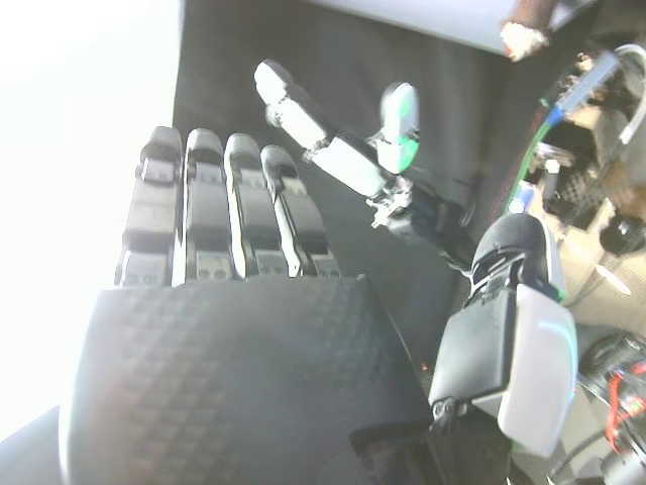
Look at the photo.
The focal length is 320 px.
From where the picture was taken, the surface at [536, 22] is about 36.7 centimeters away.
